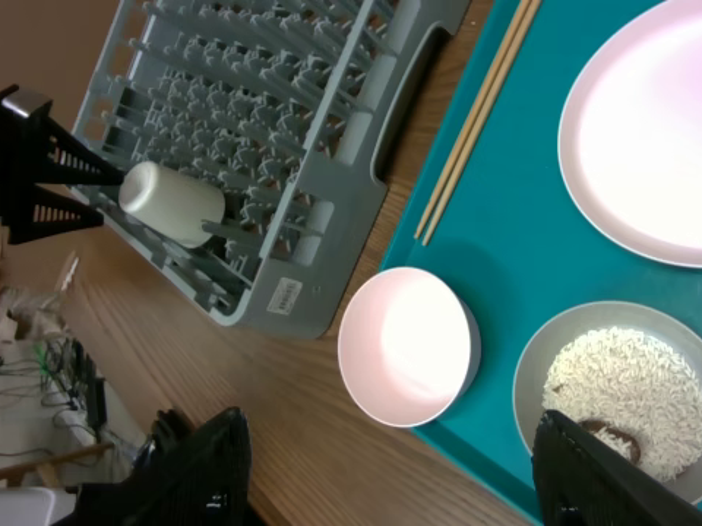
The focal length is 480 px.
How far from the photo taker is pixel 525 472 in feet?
1.08

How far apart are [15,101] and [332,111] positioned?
0.27 metres

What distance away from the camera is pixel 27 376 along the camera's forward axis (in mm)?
2420

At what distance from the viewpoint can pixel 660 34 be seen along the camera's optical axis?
30.9cm

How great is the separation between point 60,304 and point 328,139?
2.301 feet

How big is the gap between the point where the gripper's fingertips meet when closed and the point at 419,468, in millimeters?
325

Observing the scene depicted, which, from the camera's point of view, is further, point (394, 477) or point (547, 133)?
point (394, 477)

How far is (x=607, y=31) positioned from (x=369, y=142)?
207mm

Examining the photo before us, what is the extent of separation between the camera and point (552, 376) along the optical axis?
316 mm

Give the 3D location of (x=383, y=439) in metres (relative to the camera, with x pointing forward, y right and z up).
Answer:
(0.413, 0.029, -0.153)

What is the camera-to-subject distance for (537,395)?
312 millimetres

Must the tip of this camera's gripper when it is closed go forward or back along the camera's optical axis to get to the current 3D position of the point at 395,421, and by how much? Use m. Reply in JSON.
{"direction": "forward", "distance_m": 0.260}

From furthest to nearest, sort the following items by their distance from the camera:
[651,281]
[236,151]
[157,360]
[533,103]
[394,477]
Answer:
[157,360] > [236,151] > [394,477] > [533,103] > [651,281]

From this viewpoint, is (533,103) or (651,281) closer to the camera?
(651,281)

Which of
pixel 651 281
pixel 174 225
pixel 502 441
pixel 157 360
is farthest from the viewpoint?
pixel 157 360

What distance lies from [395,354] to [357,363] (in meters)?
0.03

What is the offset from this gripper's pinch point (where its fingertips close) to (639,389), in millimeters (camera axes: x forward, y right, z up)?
(189, 174, -45)

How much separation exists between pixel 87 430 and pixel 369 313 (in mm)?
2303

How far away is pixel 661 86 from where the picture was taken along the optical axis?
0.31 m

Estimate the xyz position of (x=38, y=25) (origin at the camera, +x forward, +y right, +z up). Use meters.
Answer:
(0.700, -0.438, 0.335)

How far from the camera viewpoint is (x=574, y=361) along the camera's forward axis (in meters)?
0.31

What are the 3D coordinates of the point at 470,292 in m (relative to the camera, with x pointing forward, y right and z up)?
(0.381, 0.098, -0.024)

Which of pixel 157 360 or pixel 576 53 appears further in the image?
pixel 157 360

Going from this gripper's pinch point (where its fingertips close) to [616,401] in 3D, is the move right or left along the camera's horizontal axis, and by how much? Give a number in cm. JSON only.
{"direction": "right", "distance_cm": 16.1}

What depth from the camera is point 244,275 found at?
54.5 cm

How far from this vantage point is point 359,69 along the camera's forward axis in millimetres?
398

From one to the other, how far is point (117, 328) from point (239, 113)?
378 mm
